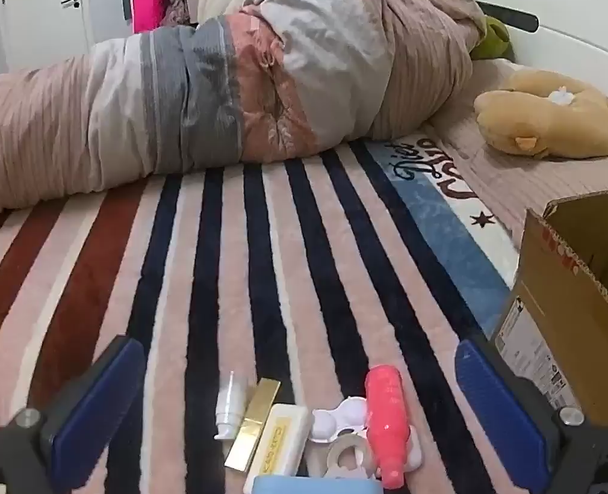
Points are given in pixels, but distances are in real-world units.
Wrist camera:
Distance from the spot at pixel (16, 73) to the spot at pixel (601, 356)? around 858mm
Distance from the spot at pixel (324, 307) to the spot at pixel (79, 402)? around 325mm
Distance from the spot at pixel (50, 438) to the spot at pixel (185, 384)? around 274mm
